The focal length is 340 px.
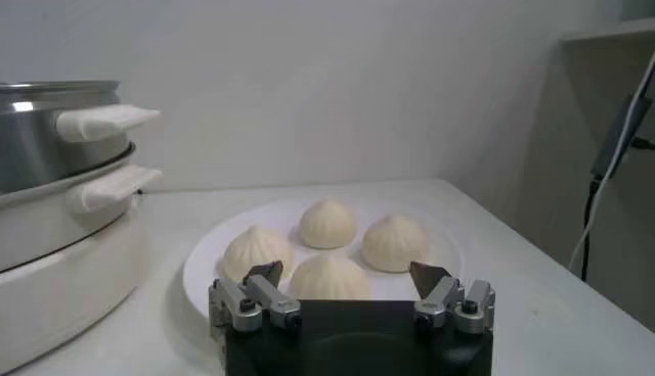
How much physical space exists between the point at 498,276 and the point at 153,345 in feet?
1.18

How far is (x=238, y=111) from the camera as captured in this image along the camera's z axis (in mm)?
637

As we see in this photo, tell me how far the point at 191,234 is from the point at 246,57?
0.33 meters

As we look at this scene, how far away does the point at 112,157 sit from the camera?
31.6 cm

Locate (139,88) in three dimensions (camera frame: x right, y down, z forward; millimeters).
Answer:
(-350, -185, 607)

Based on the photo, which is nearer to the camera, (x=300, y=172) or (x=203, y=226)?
(x=203, y=226)

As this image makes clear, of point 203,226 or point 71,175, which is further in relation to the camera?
point 203,226

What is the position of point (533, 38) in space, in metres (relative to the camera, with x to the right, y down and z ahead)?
(0.393, -0.293, 0.644)

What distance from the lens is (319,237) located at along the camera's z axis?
429mm

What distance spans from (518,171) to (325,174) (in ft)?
1.40

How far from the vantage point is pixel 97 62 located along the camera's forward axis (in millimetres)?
587

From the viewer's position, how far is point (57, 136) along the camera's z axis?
0.852ft

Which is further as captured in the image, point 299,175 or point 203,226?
point 299,175

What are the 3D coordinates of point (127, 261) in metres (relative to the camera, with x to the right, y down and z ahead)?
(-0.209, 0.074, 0.341)

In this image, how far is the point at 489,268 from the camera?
0.39 m

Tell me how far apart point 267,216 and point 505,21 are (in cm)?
56.9

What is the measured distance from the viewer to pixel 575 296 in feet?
1.11

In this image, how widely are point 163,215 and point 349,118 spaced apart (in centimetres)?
38.2

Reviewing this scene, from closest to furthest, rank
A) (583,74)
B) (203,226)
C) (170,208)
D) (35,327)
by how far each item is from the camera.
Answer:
1. (35,327)
2. (203,226)
3. (170,208)
4. (583,74)

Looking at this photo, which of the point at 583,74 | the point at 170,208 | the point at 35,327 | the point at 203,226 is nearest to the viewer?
the point at 35,327

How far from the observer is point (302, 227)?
44.5 cm

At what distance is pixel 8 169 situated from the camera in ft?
0.77

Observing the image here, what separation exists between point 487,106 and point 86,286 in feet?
2.33
